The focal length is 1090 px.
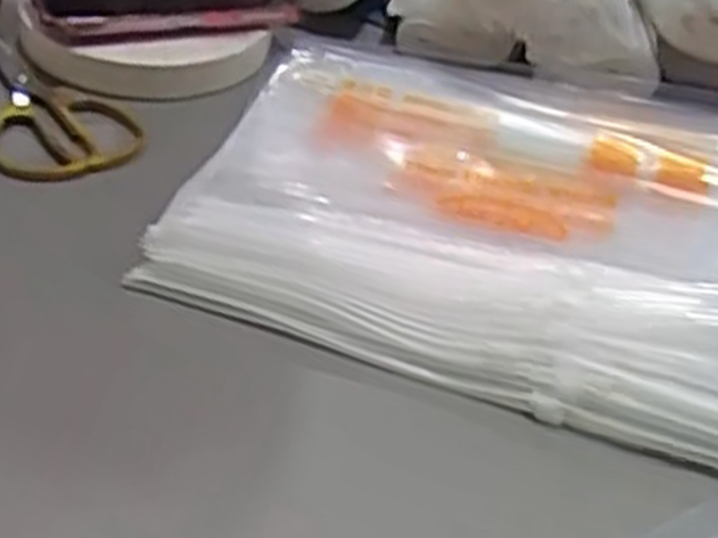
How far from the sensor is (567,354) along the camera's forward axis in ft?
1.643

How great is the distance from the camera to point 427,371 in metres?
0.515

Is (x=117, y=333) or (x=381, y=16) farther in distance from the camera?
(x=381, y=16)

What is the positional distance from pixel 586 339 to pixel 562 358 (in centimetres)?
1.4

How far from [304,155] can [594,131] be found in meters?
0.190

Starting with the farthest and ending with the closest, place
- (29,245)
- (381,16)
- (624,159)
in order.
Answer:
(381,16)
(624,159)
(29,245)

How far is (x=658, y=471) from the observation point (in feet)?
1.610

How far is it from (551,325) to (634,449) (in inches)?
2.58

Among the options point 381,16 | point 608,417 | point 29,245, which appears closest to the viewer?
point 608,417

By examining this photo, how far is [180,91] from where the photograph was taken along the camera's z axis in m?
0.665

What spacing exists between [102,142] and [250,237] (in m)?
0.151

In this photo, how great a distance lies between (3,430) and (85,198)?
0.166 m

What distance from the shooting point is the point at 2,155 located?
615 mm

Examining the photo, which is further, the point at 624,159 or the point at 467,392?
the point at 624,159

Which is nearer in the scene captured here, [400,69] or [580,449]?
[580,449]

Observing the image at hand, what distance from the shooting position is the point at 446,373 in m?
0.513

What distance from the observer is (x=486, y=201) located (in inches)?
24.51

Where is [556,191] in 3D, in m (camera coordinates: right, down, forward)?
(0.112, -0.044, 0.631)

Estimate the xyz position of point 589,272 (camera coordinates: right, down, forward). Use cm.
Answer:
(10.9, 0.2, 52.4)

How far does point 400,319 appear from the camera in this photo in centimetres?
52.0

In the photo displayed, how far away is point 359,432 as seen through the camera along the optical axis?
1.613ft

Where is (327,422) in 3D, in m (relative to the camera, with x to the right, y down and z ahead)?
(-0.015, 0.069, 0.493)

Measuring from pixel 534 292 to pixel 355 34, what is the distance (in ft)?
1.026
